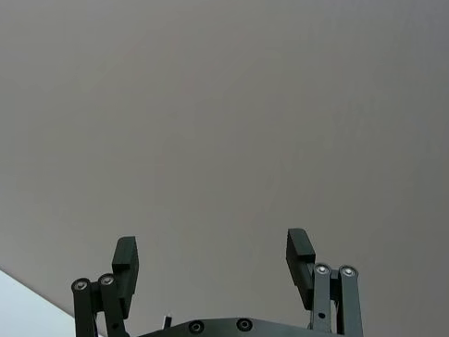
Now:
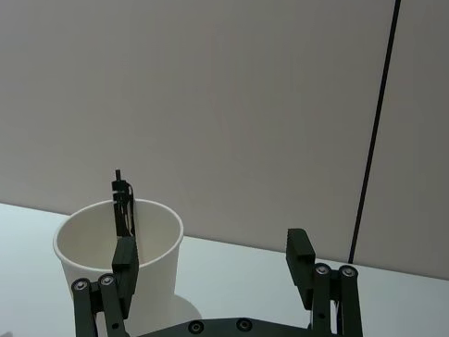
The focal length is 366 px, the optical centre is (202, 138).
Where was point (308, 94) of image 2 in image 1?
[444, 286]
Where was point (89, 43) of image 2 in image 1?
[178, 141]
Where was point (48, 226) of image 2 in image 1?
[60, 333]
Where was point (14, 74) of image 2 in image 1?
[88, 150]
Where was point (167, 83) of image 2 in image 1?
[253, 212]
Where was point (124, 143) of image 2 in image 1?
[180, 264]
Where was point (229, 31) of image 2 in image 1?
[349, 173]
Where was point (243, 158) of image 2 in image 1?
out of view
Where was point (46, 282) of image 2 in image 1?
out of view
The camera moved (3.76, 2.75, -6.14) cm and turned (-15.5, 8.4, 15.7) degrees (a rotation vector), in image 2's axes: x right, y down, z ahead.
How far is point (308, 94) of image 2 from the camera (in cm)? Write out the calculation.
Match in image 1: (444, 286)
Lens distortion: small
Without the rotation = (444, 286) rotated by (15.5, -8.4, -15.7) degrees = (379, 120)
Parallax in x = 379 - 308 = 71 px
Pixels from centre = 379 - 202 = 177 px
Depth = (focal length * move right - pixels from centre * move ahead) / parallax = (366 * 3.76 - 177 * (-6.14)) / 71 = (1376.16 - (-1086.78)) / 71 = 2462.94 / 71 = 34.7 cm
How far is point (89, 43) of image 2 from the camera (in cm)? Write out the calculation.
Match in image 1: (178, 141)
Lens distortion: small
Without the rotation = (178, 141) rotated by (15.5, -8.4, -15.7) degrees = (110, 54)
Parallax in x = 110 - 89 = 21 px
Pixels from centre = 110 - 202 = -92 px
Depth = (focal length * move right - pixels from centre * move ahead) / parallax = (366 * 3.76 - (-92) * (-6.14)) / 21 = (1376.16 - 564.88) / 21 = 811.28 / 21 = 38.6 cm
